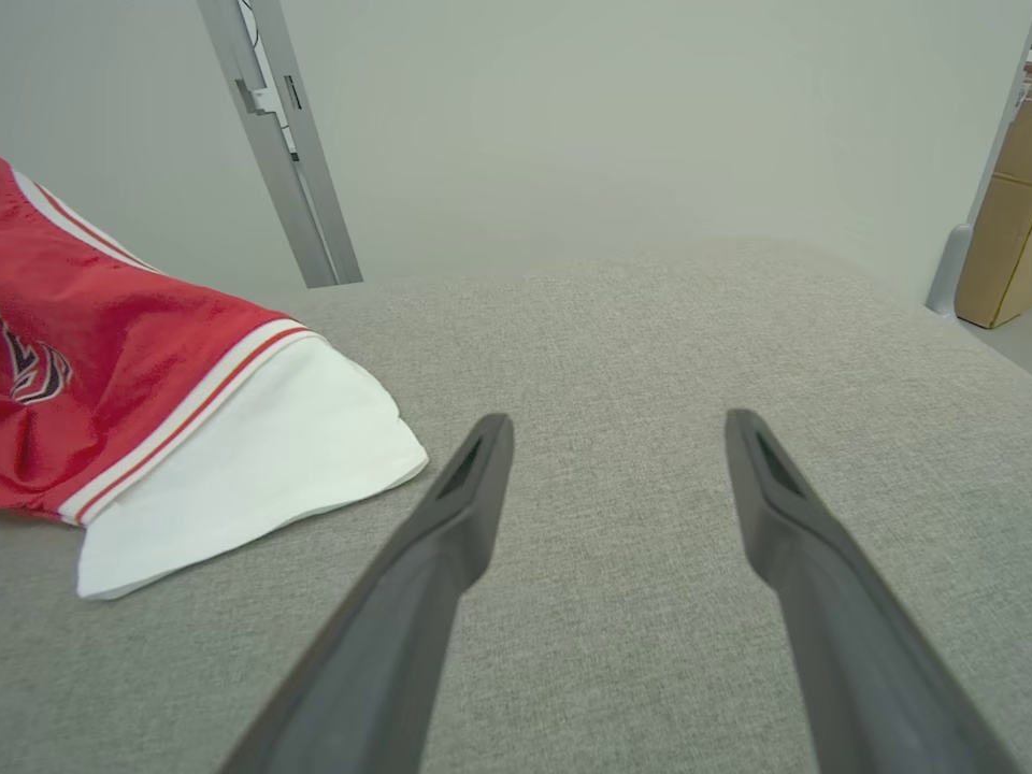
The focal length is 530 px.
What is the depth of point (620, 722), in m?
0.17
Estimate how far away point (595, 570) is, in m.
0.21
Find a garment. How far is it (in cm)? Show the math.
Pixel: (85, 358)
Opposite edges: (20, 511), (166, 276)
Size in pixels = sqrt((166 - 20)**2 + (511 - 276)**2) = 277 px
True size ~ 12.2 cm
Distance from the camera = focal length * true size / size in pixels = 530 * 12.2 / 277 = 23.3 cm
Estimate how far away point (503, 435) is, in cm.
10.2
